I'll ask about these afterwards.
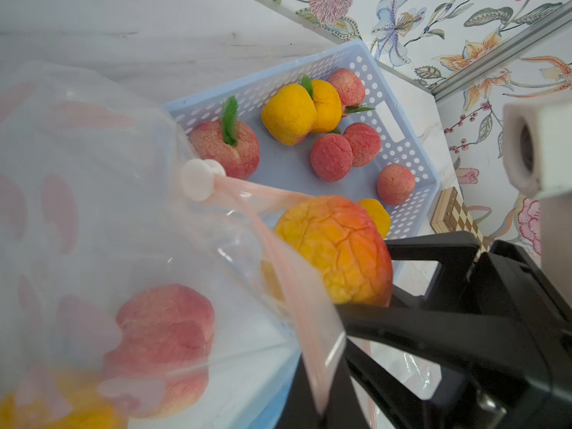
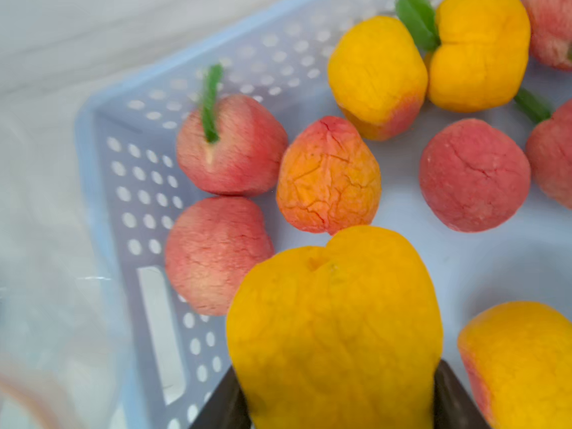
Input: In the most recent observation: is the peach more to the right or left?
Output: right
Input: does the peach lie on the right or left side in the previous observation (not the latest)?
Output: right
